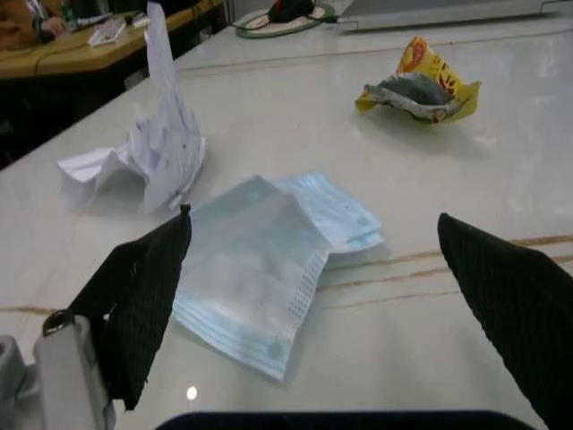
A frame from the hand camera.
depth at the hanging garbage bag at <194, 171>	Not visible.
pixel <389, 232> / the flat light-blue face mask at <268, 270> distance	0.08 m.
